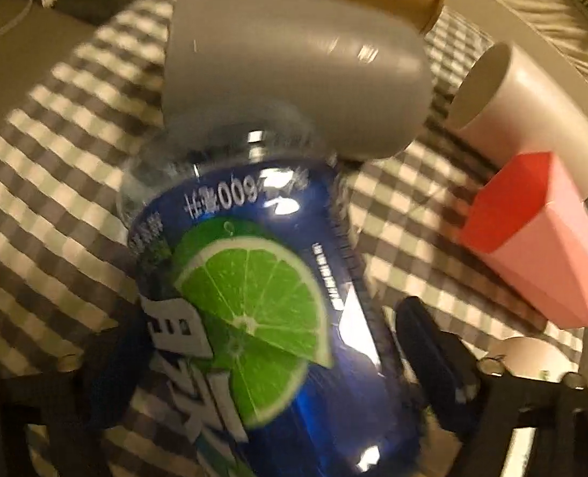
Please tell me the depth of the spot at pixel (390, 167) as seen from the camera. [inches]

6.6 inches

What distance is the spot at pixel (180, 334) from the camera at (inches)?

2.8 inches

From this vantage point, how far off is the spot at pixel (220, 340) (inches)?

2.6 inches

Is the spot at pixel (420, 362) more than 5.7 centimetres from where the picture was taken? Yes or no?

yes

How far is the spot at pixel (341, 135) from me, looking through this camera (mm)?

120 millimetres

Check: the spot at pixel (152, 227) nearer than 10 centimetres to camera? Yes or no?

yes

